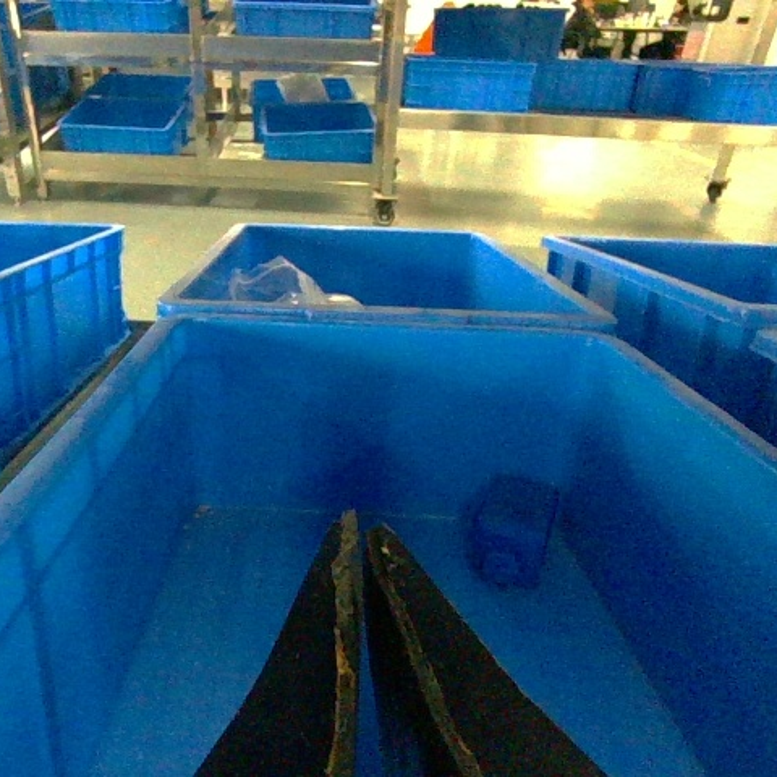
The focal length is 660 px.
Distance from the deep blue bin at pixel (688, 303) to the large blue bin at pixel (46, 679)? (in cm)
Approximately 54.8 centimetres.
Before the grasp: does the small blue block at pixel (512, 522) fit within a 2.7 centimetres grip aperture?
No.
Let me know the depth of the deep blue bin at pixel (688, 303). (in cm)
Approximately 54.4 centimetres.
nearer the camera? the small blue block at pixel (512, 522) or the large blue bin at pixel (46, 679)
The large blue bin.
